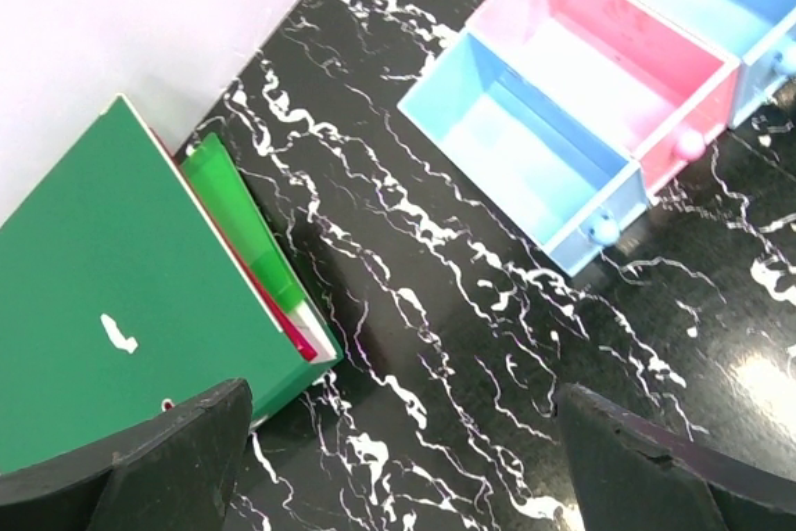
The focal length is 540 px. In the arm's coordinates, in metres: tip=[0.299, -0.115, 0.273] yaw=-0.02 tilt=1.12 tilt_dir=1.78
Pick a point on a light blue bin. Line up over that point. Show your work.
Light blue bin: at (569, 190)
Spot straight below the gripper: (563, 416)
Offset right in the image ≈ 0.014 m
Offset up in the image ≈ 0.166 m
Image right, in the arm's axes = (cos(yaw), sin(yaw)) = (cos(-0.02), sin(-0.02)) = (1.000, -0.020)
Image up, in the arm's axes = (-sin(yaw), cos(yaw)) = (0.020, 1.000)
Move = offset right · image right + offset up · image up = 0.014 · (1.000, -0.020) + 0.166 · (0.020, 1.000) = (0.017, 0.166) m
Target = tip + move = (0.299, -0.115) + (0.017, 0.166) = (0.316, 0.051) m
Length of the move = √(0.017² + 0.166²) = 0.167 m
Lined up already (within 0.02 m)? 0.167 ≥ 0.02, so no
